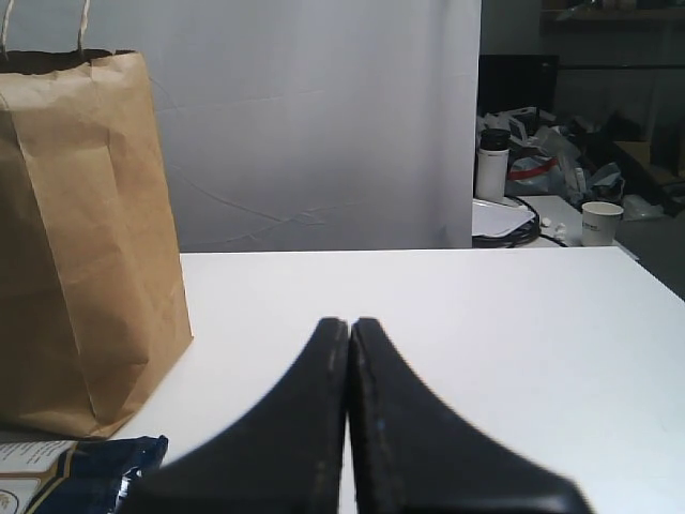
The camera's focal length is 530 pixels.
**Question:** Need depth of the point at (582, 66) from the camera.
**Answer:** 311cm

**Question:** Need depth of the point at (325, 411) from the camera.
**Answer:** 8cm

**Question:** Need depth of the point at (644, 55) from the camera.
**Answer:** 307cm

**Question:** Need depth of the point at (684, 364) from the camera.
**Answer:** 47cm

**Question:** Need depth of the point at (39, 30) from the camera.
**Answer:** 84cm

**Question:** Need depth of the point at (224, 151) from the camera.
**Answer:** 90cm

